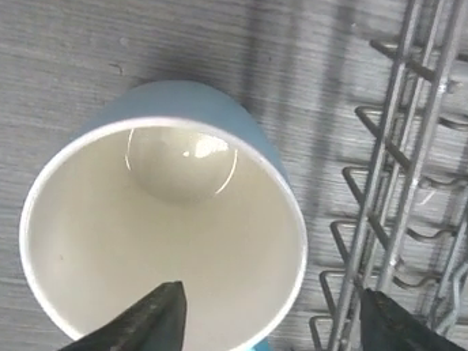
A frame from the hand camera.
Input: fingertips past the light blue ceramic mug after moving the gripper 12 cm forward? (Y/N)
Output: Y
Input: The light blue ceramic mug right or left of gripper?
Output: left
